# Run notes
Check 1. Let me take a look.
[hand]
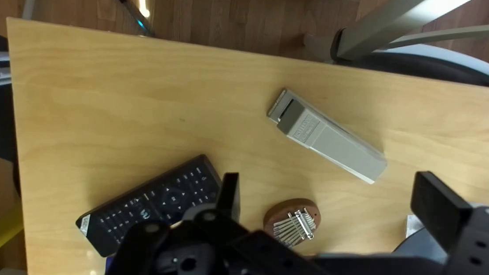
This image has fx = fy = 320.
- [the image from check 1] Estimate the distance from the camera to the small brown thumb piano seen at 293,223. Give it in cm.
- approximately 37.4cm
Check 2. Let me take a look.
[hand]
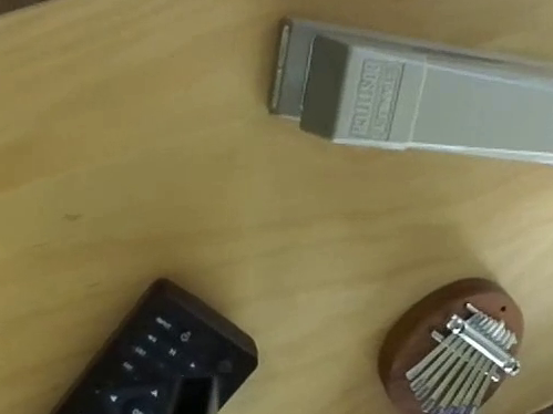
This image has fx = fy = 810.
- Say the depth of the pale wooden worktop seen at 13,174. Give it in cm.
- approximately 32.5cm
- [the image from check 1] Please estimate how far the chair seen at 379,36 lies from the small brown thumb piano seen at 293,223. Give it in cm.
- approximately 28.1cm
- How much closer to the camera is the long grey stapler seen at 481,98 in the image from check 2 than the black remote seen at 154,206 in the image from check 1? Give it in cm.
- 7.1cm
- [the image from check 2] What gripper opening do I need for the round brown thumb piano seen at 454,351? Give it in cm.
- approximately 6.9cm
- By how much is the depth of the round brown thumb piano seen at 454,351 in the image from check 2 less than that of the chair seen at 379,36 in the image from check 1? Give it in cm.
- 9.7cm
